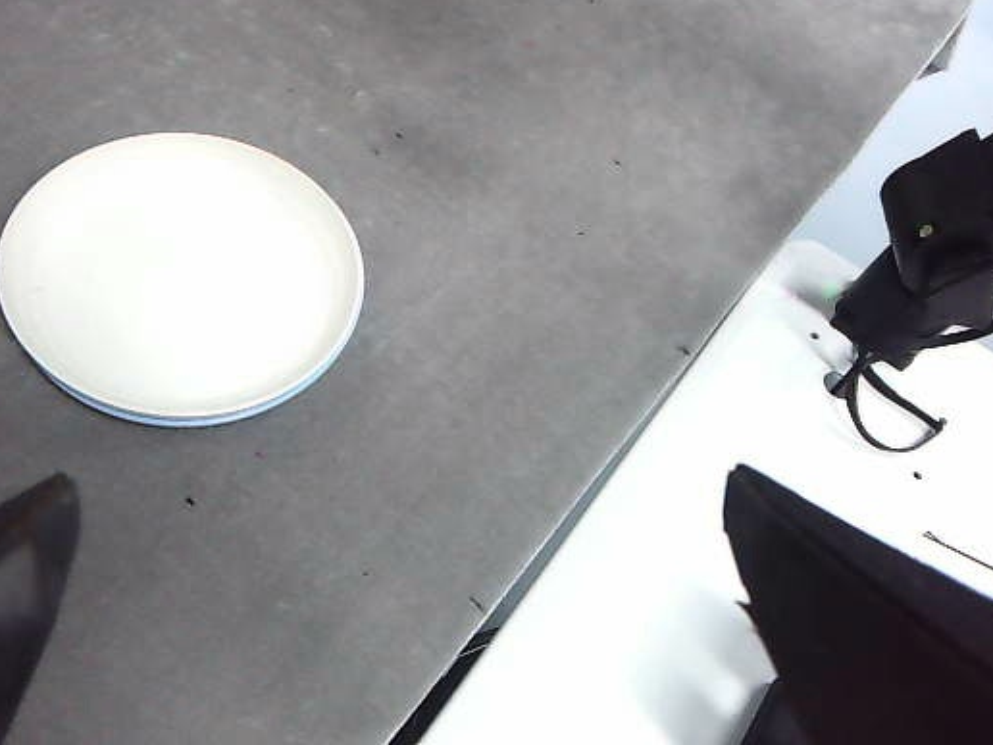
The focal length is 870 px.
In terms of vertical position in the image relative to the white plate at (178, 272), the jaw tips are further down.
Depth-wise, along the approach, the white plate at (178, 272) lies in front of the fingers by 15 in.
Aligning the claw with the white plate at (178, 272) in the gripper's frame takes 5 in to the left and 4 in down.
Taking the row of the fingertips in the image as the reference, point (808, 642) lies below it.
